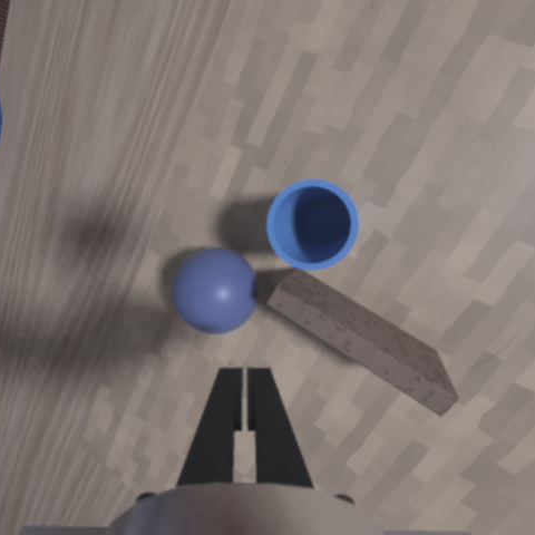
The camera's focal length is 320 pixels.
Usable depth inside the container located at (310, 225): 2.5in
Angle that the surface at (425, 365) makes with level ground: 90°
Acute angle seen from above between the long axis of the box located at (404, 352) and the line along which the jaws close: 28°
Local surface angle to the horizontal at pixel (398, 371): 1°
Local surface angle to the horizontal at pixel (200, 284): 22°
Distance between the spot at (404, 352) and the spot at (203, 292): 4.4in
